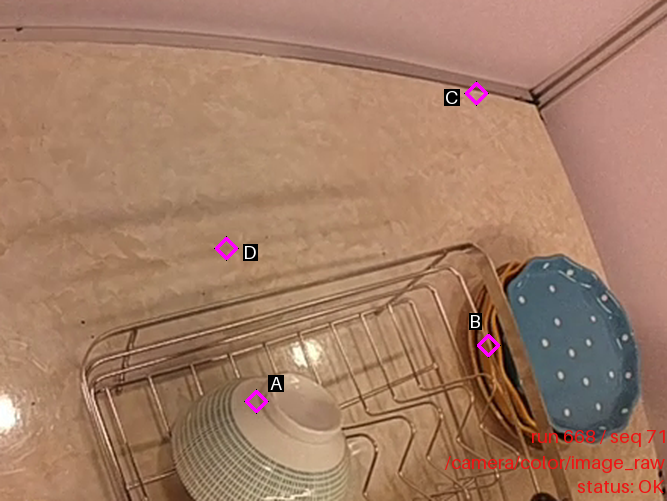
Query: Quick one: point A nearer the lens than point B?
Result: Yes.
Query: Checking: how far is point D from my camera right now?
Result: Around 16.4 inches.
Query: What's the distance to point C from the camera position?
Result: Around 28.4 inches.
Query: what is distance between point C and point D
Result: Around 18.7 inches.
